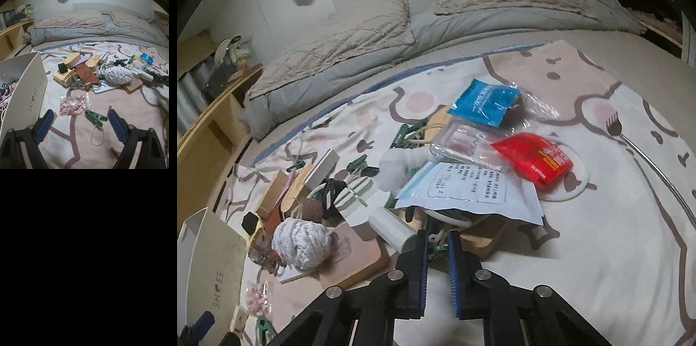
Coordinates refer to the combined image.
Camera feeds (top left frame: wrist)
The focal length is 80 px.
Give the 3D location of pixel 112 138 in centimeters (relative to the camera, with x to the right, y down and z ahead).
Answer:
(6.0, 11.0, 13.0)

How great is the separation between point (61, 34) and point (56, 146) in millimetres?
723

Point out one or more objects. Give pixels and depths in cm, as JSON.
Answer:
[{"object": "white shoe box", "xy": [28, 91], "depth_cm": 13.6}, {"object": "patterned blanket", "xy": [126, 104], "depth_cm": 18.3}]

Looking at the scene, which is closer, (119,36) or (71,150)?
(71,150)

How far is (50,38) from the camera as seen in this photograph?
0.569 meters

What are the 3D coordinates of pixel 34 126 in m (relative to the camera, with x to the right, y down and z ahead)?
(-0.052, 0.044, 0.063)

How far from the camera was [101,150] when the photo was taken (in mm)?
116

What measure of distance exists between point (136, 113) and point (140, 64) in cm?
18.5

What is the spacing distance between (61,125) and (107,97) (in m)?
0.134

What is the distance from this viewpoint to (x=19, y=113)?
9.5 cm

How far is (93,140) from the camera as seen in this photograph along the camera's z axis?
0.435ft

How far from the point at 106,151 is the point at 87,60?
0.288 meters

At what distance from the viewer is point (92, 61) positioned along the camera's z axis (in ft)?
0.942

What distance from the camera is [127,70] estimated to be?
198 mm

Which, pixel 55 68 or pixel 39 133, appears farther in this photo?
pixel 55 68

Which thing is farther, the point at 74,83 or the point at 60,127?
the point at 74,83

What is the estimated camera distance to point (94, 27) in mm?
578

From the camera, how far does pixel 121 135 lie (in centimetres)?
6.4
